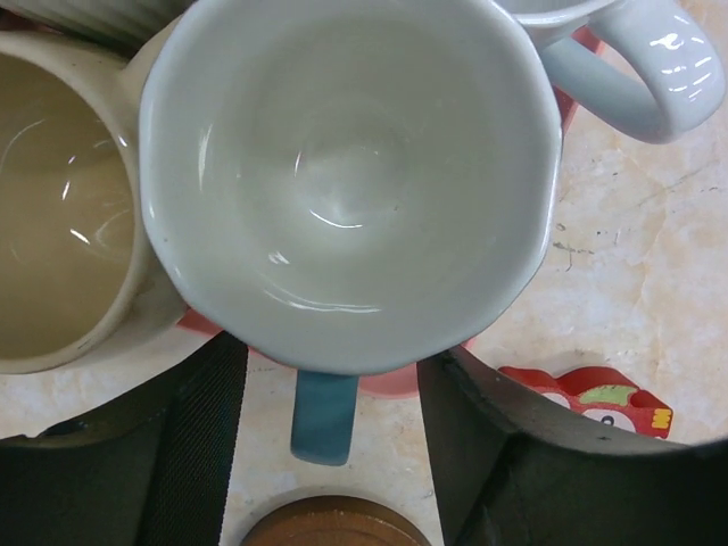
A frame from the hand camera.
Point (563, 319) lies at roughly 0.221 m from the camera.
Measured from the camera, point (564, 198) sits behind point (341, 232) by 0.103 m.
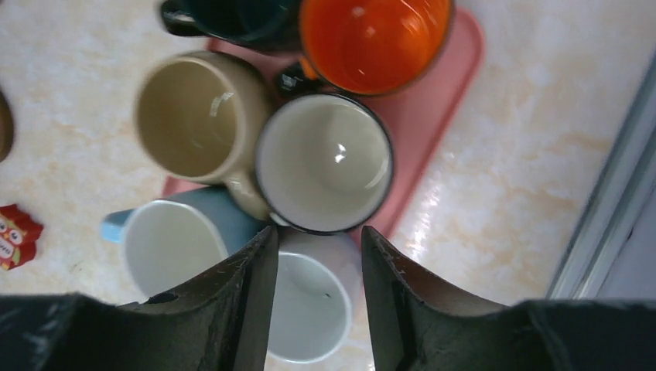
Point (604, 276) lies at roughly 0.272 m from the camera.
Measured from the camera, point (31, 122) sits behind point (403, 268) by 0.273 m.
